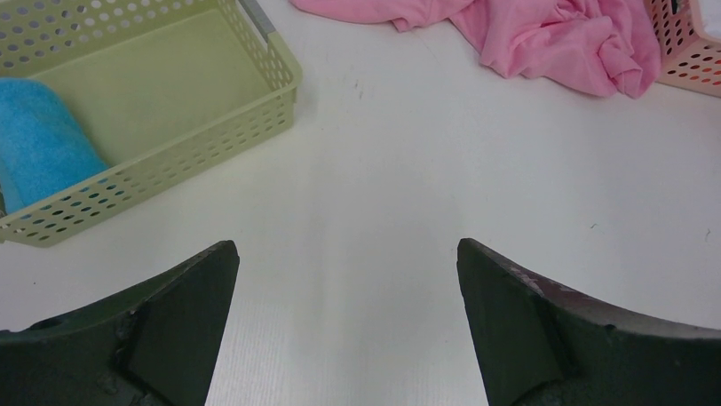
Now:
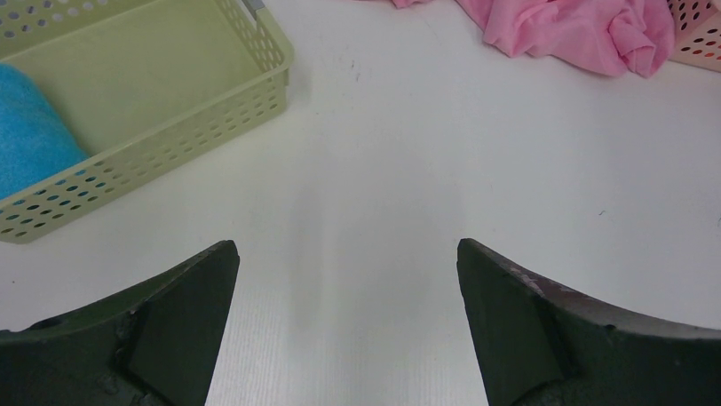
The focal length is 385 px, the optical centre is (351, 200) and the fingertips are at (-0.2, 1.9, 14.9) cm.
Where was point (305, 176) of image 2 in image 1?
[311, 187]
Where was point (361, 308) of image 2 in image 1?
[363, 314]
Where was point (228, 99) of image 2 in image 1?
[240, 115]
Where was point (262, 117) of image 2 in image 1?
[271, 132]
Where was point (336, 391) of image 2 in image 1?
[338, 393]
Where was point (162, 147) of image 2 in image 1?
[177, 159]
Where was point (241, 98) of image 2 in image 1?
[252, 114]
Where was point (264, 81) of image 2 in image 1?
[273, 98]
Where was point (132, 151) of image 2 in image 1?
[150, 162]
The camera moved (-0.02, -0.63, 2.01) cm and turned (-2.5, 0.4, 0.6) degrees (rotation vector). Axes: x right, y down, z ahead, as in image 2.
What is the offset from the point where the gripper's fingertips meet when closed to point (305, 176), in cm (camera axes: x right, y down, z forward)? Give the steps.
Same point in image 1: (311, 187)
Lens distortion: small
With the camera's turn undone = (311, 187) rotated by (2.5, -0.4, -0.6) degrees = (308, 171)
Disparity in y = 171 − 176 = -5 px, too small to triangulate
Depth by eye ≈ 37.9 cm
Right of the camera = (x − centre x) × depth ÷ focal length = (305 − 351) × 37.9 ÷ 385 = -4.5 cm
Down from the camera = (y − centre y) × depth ÷ focal length = (176 − 200) × 37.9 ÷ 385 = -2.4 cm
Offset = (right, down, depth) − fingertips = (-4.5, -2.4, 37.9) − (-0.2, 1.9, 14.9) = (-4.3, -4.3, 23.0) cm
Would closing now pinch that exact spot? no
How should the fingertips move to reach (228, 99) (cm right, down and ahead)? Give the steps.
Same point in image 1: (240, 115)
Lens distortion: small
With the camera's turn undone = (240, 115) rotated by (2.5, -0.4, -0.6) degrees = (235, 98)
Disparity in x = 235 − 228 = 7 px, too small to triangulate
Depth by eye ≈ 31.3 cm
Right of the camera = (x − centre x) × depth ÷ focal length = (228 − 351) × 31.3 ÷ 385 = -10.0 cm
Down from the camera = (y − centre y) × depth ÷ focal length = (99 − 200) × 31.3 ÷ 385 = -8.2 cm
Offset = (right, down, depth) − fingertips = (-10.0, -8.2, 31.3) − (-0.2, 1.9, 14.9) = (-9.8, -10.1, 16.4) cm
Would closing now pinch that exact spot? no
